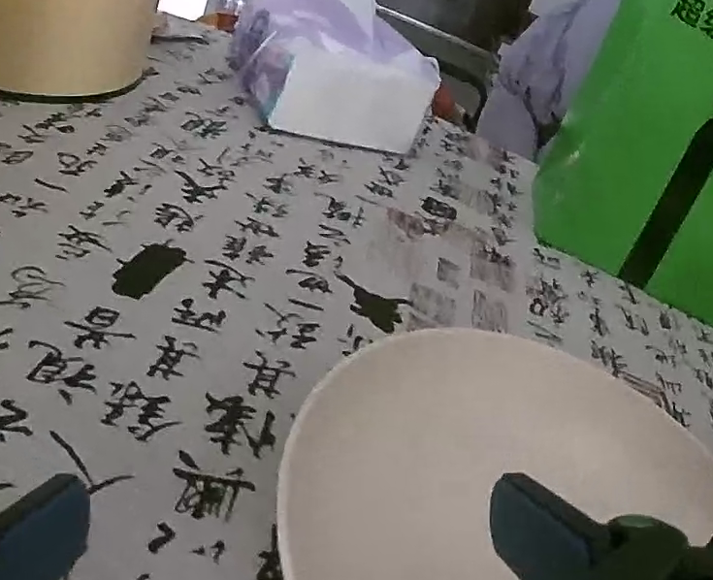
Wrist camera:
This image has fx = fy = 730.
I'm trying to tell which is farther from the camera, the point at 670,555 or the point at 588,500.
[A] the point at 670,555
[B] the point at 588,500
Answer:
B
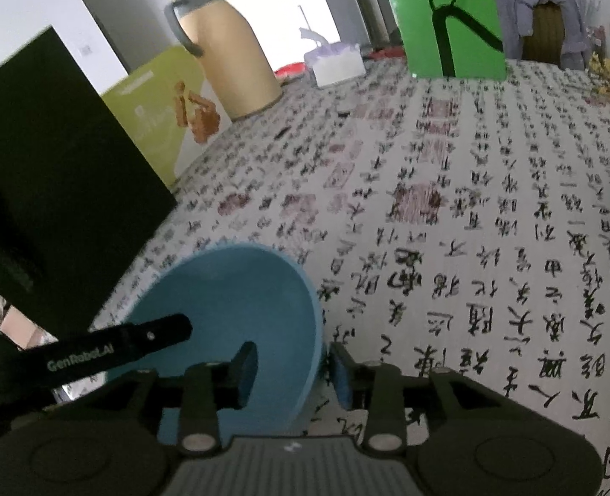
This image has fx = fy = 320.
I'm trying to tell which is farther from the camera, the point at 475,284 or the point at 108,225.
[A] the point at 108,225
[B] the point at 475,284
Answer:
A
